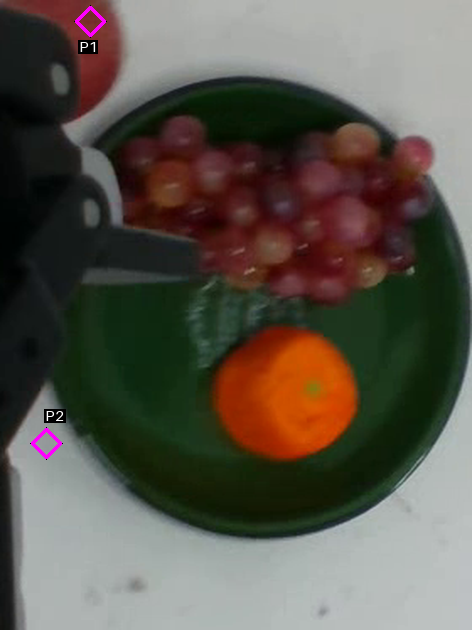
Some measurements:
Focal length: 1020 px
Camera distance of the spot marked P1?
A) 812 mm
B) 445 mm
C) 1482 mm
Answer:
B
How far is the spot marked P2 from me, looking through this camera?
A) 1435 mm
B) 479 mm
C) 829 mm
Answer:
B
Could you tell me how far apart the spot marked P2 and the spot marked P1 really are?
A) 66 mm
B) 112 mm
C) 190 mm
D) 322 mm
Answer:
C
